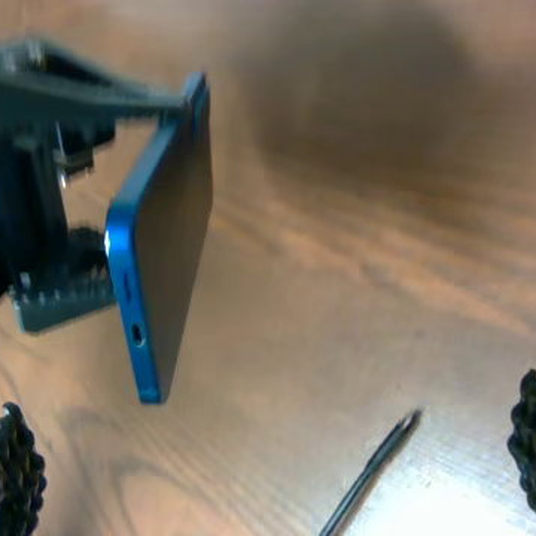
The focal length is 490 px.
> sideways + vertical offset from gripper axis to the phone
0.032 m to the left, 0.023 m up
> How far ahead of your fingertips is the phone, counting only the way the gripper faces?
0.075 m
